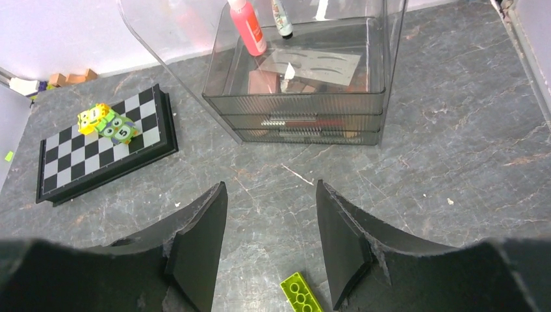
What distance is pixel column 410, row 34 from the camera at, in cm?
52.1 cm
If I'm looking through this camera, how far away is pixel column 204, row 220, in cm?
9.9 cm
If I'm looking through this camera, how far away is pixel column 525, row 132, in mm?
407 mm
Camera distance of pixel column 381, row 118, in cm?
37.4 cm
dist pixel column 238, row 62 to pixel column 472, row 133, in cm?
38.4 cm
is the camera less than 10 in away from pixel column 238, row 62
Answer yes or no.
no
